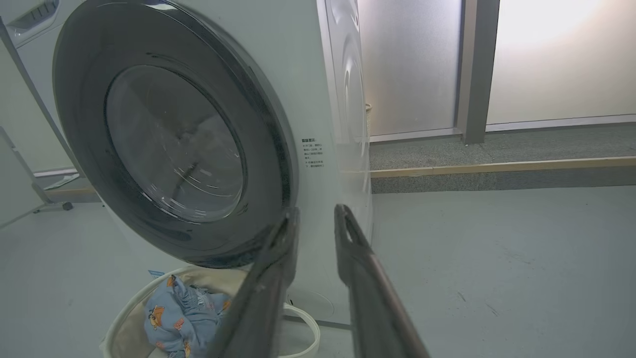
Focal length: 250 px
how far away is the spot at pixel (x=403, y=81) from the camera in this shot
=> Roughly 128.2 cm.
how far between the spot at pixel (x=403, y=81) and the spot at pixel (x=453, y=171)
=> My estimate is 55.8 cm.
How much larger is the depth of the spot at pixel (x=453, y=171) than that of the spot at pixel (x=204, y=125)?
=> My estimate is 57.8 cm.
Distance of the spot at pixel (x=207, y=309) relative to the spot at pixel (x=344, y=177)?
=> Somewhere around 41.7 cm.
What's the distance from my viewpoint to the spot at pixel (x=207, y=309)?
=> I'd estimate 52.3 cm.
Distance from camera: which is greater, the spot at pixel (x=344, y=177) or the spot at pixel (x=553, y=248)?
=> The spot at pixel (x=553, y=248) lies farther out.
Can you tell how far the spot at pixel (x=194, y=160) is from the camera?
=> Roughly 50.7 cm from the viewpoint.
